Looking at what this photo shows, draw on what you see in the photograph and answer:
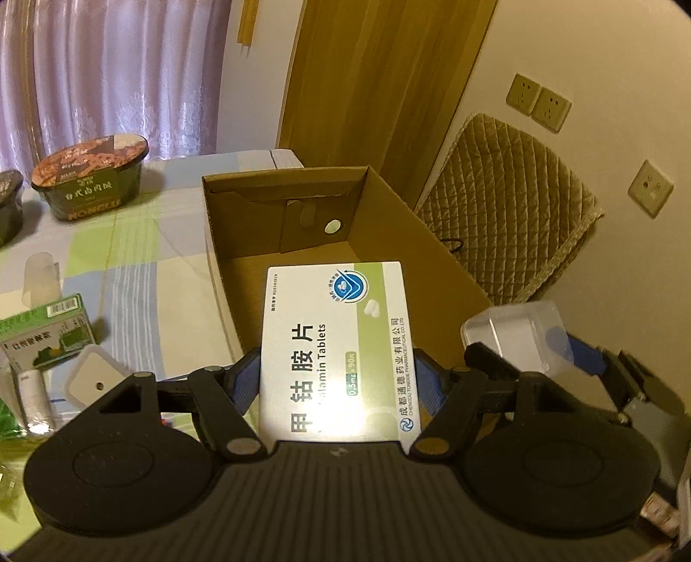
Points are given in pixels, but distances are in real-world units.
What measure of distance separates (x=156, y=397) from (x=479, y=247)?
789 mm

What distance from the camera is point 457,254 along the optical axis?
0.81 meters

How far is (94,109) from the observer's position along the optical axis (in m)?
0.94

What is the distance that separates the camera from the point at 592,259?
0.55 meters

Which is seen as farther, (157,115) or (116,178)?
(157,115)

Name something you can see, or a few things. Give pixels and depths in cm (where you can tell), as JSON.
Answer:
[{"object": "white tube", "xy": [33, 398]}, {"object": "quilted chair", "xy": [510, 216], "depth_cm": 66.2}, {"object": "checked tablecloth", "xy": [130, 260], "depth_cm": 36.8}, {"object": "green packet box", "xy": [43, 337]}, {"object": "open cardboard box", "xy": [389, 242], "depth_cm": 39.2}, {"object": "clear case", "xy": [518, 337]}]

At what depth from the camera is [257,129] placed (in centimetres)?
76.0

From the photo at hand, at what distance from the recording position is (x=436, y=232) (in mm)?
857

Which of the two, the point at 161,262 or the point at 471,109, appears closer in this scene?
the point at 161,262

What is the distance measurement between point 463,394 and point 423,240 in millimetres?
269

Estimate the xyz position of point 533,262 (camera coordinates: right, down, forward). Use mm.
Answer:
(431, -30, 614)

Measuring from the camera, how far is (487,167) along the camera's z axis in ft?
2.28

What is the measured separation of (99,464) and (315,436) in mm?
89

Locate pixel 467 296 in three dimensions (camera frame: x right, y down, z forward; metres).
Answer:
(0.125, 0.020, 0.289)

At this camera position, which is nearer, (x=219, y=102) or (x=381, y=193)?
(x=381, y=193)

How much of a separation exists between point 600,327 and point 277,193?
734 mm

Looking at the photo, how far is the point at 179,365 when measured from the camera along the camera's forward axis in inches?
11.62

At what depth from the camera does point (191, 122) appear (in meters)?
1.23
